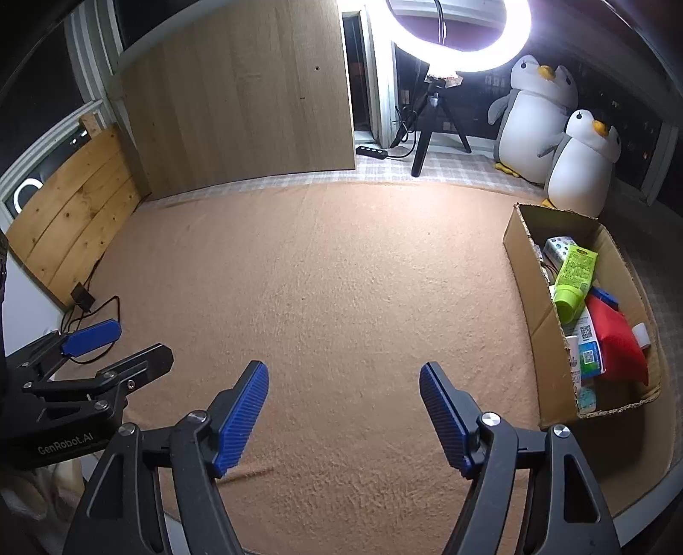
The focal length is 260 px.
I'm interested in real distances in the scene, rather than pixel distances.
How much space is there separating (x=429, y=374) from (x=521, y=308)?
0.751 feet

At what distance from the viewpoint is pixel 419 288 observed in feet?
0.935

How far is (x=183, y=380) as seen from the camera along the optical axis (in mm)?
253

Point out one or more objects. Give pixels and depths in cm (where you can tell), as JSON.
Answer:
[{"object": "wooden panel", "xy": [239, 98], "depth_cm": 37.0}, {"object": "tripod", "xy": [431, 128], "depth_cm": 37.8}, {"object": "tan blanket", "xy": [342, 272], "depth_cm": 31.2}, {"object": "red pouch", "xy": [619, 341]}, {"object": "white-and-blue carton", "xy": [586, 349]}, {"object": "green tube", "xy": [574, 277]}]

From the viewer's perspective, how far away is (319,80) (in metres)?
0.342

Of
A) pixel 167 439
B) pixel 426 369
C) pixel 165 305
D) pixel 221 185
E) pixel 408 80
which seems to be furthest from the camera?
pixel 221 185

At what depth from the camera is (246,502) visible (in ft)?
0.567

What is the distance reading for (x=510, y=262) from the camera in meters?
0.288

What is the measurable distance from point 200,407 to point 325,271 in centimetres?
21.4

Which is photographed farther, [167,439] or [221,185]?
[221,185]

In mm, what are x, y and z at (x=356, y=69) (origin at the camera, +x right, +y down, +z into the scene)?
(29, -469, 402)

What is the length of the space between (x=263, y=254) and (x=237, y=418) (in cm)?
30.1

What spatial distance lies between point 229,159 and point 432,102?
0.415 meters

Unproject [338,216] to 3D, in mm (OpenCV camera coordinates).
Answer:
(-6, -114, 376)

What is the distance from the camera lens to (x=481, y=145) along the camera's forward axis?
46.8 centimetres

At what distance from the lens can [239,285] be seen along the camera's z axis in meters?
0.324

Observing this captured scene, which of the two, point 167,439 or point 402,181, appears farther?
point 402,181

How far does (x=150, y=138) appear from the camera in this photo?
42.2cm
